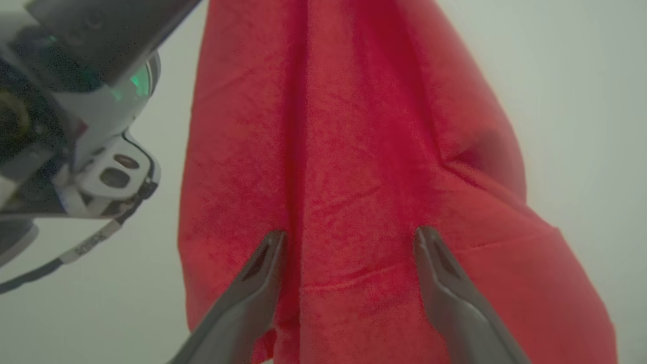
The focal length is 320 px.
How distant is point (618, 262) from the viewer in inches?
18.47

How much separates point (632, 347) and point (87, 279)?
1056 mm

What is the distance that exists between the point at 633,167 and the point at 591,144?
67 mm

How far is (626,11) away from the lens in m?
0.402

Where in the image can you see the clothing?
(353, 112)

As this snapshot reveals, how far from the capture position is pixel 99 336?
68.3cm

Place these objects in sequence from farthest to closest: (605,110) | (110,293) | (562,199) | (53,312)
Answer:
(110,293) > (53,312) > (562,199) > (605,110)

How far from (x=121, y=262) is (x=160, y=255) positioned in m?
0.080

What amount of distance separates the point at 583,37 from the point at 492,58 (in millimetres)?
128

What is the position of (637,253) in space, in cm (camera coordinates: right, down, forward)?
(50.0, 11.2, 45.0)

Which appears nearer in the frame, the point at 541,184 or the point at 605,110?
the point at 605,110

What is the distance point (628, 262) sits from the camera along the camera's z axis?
460mm

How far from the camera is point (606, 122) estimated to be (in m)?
0.444

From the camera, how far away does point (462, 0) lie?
1.764ft

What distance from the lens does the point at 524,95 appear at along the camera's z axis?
51.0cm

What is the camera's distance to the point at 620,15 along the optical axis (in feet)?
1.337

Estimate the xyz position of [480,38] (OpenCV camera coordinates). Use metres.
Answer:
(0.264, -0.242, 0.534)

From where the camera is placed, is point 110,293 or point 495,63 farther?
point 110,293
